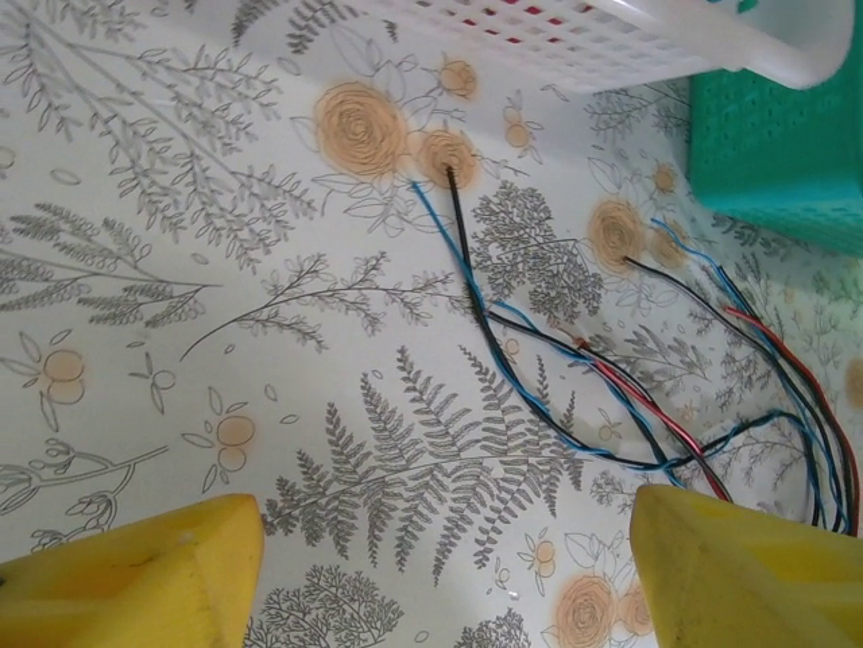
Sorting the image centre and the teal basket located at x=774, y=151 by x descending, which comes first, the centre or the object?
the object
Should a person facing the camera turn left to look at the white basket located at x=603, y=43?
yes
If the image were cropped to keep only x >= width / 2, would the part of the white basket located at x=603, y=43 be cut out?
no
